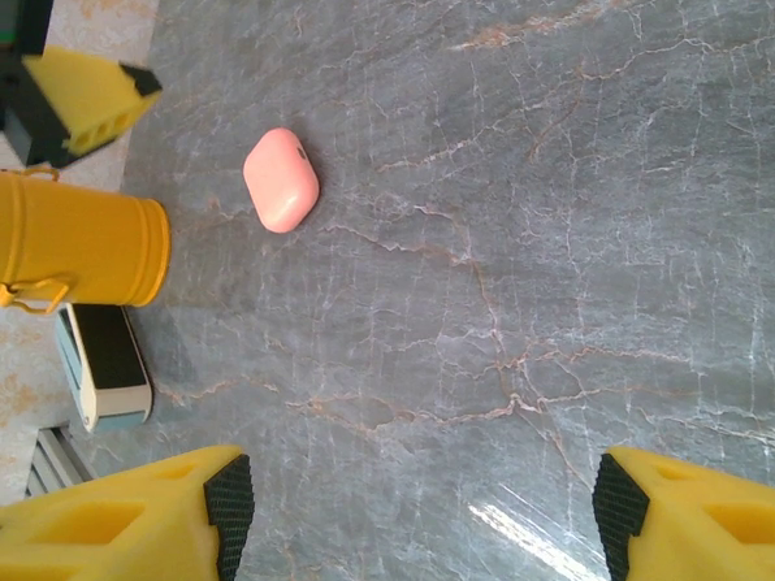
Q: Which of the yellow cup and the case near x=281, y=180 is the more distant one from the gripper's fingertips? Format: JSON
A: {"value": "yellow cup"}
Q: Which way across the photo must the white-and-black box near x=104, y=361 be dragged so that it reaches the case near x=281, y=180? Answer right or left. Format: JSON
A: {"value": "right"}
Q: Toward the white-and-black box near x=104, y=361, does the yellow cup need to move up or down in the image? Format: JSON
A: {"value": "down"}
